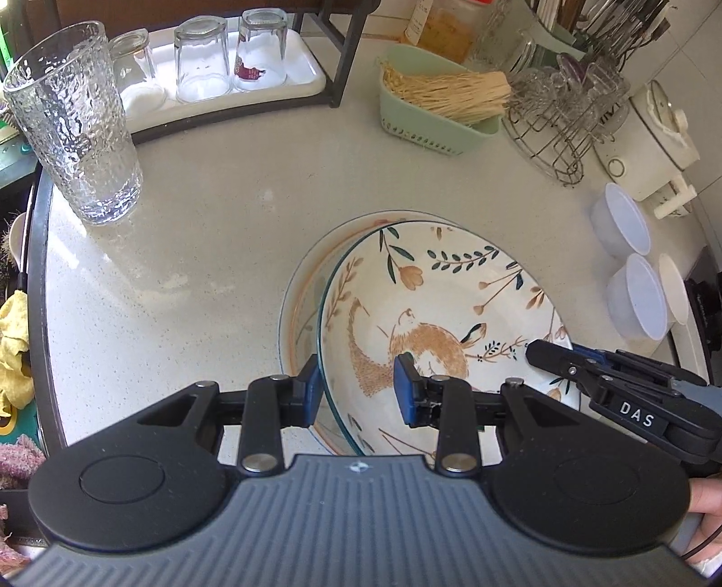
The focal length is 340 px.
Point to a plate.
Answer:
(300, 289)

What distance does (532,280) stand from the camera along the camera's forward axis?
22.2 cm

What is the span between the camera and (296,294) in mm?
213

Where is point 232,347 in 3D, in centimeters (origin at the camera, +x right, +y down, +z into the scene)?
(-8.9, 4.4, 22.2)

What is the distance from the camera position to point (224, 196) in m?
0.26

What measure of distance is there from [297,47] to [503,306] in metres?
0.36

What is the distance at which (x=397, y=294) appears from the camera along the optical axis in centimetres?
21.2

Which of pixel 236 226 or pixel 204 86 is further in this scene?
pixel 204 86

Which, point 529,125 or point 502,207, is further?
point 529,125

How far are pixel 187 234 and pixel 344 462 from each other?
23.6 centimetres

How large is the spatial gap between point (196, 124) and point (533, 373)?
36.0cm

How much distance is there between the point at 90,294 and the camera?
7.96 inches

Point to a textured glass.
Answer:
(76, 122)

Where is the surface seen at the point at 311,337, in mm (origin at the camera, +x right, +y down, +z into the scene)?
(-30, 33, 207)

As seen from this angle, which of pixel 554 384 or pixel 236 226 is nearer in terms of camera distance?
pixel 554 384

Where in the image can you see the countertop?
[203,253]

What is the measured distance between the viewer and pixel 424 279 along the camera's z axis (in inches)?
8.62

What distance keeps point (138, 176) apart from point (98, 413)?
0.19m

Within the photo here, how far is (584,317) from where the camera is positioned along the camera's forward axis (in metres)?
0.32

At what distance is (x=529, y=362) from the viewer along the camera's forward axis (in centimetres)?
21.1
